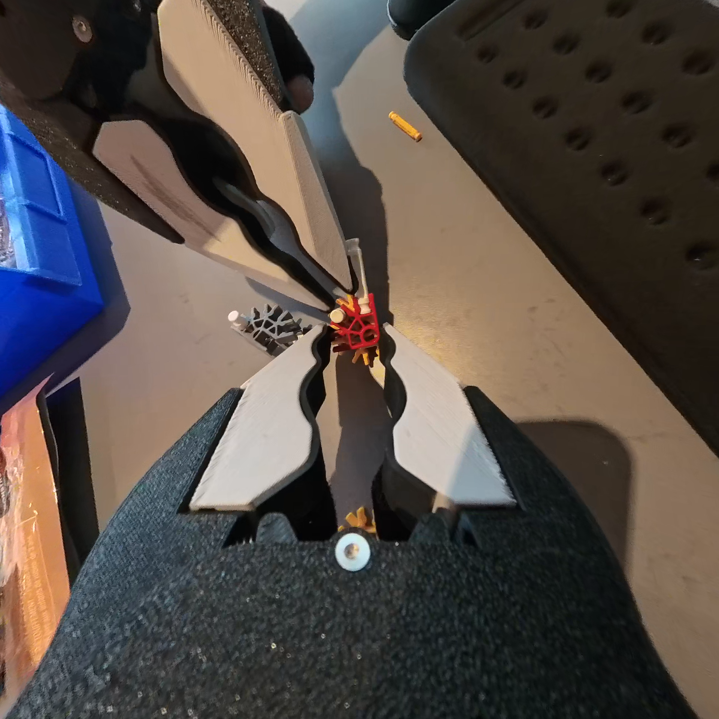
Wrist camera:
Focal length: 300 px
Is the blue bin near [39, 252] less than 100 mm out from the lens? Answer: Nope.
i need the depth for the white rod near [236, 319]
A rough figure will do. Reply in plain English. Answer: Its depth is about 150 mm.
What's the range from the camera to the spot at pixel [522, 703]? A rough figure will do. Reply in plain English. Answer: Depth: 37 mm.
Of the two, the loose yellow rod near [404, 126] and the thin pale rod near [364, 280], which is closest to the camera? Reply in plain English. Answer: The closer one is the thin pale rod.
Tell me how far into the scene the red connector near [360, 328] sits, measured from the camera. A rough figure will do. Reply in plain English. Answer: Its depth is about 140 mm.
